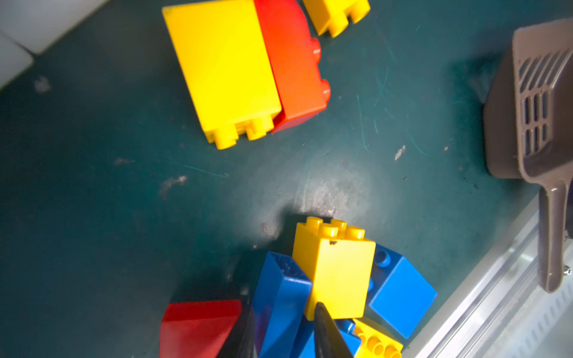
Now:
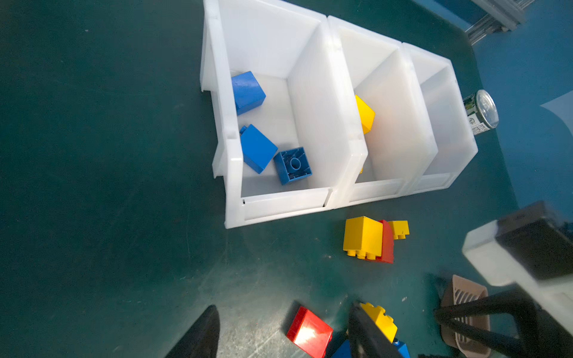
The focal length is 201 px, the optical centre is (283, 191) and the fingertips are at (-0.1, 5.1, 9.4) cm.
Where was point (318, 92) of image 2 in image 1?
out of view
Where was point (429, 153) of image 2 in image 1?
out of view
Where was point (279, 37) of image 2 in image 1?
out of view
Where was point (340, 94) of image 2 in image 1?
out of view
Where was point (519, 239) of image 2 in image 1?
out of view
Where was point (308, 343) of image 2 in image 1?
out of view
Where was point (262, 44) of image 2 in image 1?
out of view
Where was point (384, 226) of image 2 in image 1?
[267, 14]
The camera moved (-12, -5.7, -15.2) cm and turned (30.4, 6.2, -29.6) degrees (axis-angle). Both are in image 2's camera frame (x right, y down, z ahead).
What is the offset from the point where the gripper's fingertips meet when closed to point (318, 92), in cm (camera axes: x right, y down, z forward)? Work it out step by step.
Same point in image 1: out of view, so can't triangulate
Depth ≈ 21.1 cm
Right of the camera ≈ 3.7 cm
Down from the camera ≈ -9.8 cm
From the fingertips = (right, down, depth) − fingertips = (3.7, -9.8, 21.1) − (-0.1, 5.1, 9.4) = (3.8, -14.9, 11.7) cm
Between the fingers? no
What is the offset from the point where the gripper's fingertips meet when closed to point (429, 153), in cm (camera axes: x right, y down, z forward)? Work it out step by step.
Same point in image 1: out of view, so can't triangulate
Depth ≈ 23.4 cm
Right of the camera ≈ 17.0 cm
Down from the camera ≈ -4.2 cm
From the fingertips = (right, down, depth) − fingertips = (17.0, -4.2, 23.4) − (-0.1, 5.1, 9.4) = (17.1, -9.3, 14.0) cm
Between the fingers? no
